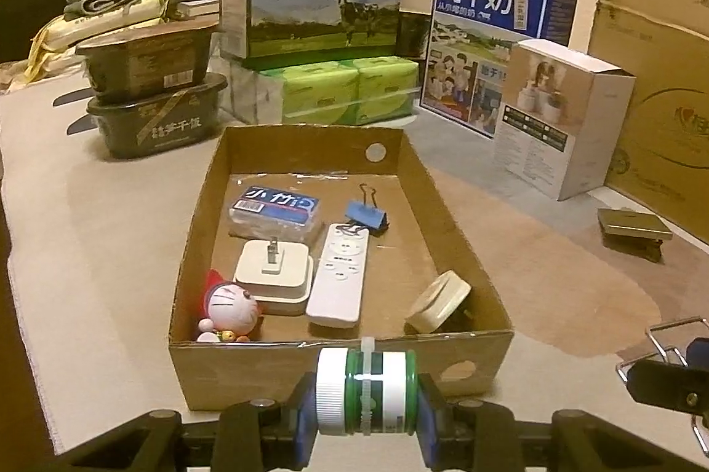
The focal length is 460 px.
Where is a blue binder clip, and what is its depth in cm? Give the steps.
Position in the image: (362, 213)
Opposite edges: (354, 201), (387, 219)
Size in pixels = √((387 - 354)² + (219 - 201)²) = 38 px
Actual size ≈ 3.9 cm
Distance from the camera = focal length × actual size / size in pixels = 460 × 3.9 / 38 = 47.2 cm
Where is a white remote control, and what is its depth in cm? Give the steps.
Position in the image: (338, 285)
Opposite edges: (316, 272), (363, 279)
Size in pixels = √((363 - 316)² + (279 - 272)²) = 48 px
Actual size ≈ 3.9 cm
Distance from the camera = focal length × actual size / size in pixels = 460 × 3.9 / 48 = 37.4 cm
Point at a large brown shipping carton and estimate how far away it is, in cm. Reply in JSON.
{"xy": [696, 30], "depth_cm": 43.1}
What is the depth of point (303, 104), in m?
0.604
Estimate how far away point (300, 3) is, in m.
0.576
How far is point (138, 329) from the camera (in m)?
0.337
